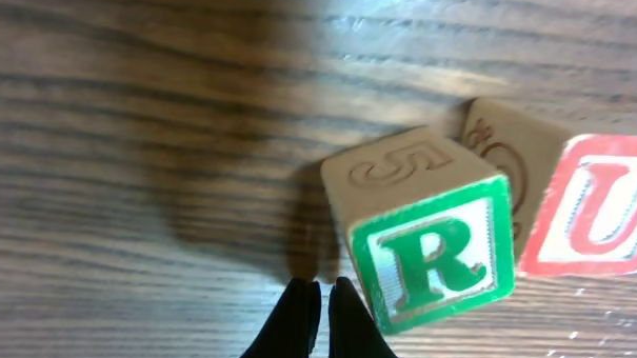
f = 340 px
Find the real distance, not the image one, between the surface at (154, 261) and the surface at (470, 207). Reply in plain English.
roughly 79 mm
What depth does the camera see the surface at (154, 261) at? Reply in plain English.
Approximately 91 mm.
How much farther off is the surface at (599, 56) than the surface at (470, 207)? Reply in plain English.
Just about 22 mm.
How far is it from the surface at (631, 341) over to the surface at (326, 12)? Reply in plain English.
Somewhere around 171 mm.
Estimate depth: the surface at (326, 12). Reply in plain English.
Roughly 72 mm from the viewpoint.
